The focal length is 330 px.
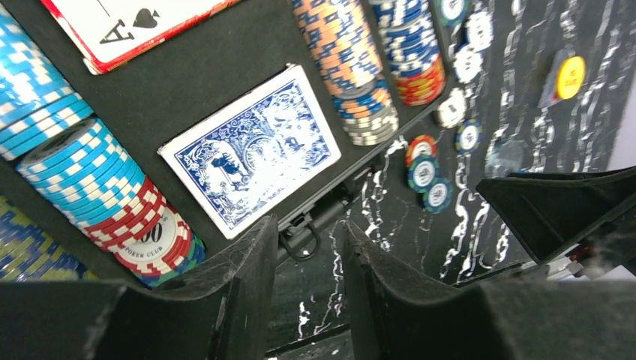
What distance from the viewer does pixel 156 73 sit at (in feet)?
0.52

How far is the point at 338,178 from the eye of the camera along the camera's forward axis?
8.89 inches

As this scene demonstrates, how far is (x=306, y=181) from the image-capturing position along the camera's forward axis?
0.681 feet

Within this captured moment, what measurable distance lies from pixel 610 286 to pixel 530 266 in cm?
59.5

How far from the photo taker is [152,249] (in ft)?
0.57

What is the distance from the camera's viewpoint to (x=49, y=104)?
130 mm

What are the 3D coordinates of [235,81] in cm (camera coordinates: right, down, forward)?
(-4.2, -5.5, 17.5)

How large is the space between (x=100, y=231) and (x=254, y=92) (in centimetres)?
10.2

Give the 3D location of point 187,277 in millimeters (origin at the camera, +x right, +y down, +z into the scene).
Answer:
(-30, 22, 77)

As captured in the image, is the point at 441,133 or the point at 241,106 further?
the point at 441,133

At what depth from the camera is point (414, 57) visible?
21.7cm

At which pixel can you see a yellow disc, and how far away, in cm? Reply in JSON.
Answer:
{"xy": [571, 77], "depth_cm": 40.0}

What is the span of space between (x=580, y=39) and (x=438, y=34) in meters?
0.32

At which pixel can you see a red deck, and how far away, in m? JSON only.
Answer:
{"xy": [136, 22], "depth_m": 0.141}

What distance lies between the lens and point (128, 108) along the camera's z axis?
15.6 cm

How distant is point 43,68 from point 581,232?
309mm

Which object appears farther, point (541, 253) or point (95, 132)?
point (541, 253)

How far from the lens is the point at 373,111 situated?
206 mm

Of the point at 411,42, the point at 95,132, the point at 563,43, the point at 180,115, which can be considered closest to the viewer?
the point at 95,132

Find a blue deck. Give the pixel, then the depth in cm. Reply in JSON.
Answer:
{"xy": [251, 156], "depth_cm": 18.5}
